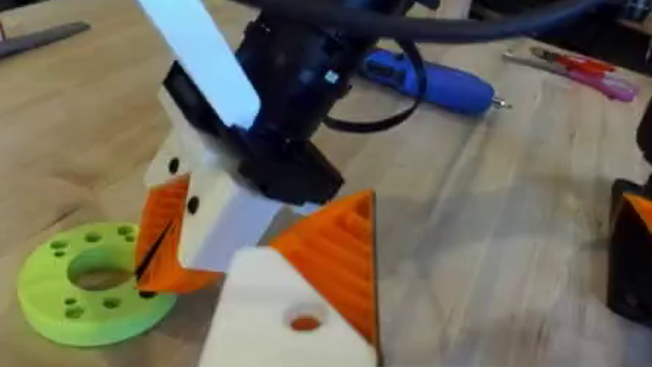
Seen from the camera, the spot at pixel [510, 141] lies at a depth of 23 in.
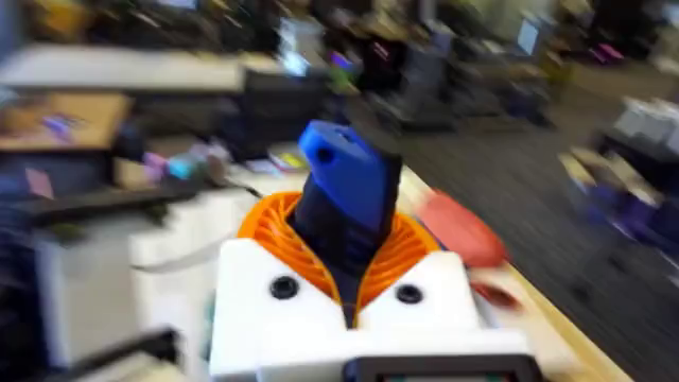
Seen from the camera, the spot at pixel [221, 79] lies at a depth of 88 in.
